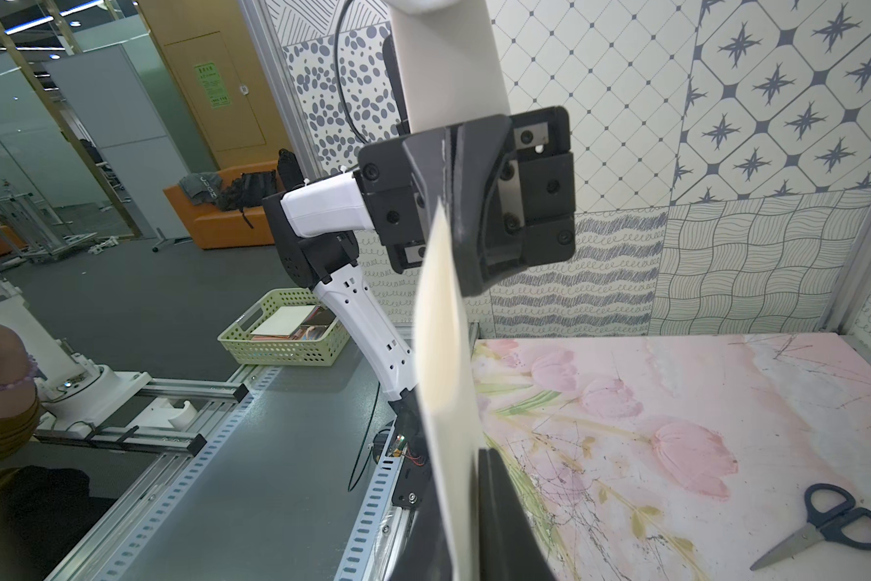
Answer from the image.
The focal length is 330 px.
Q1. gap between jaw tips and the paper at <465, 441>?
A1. 1.8 cm

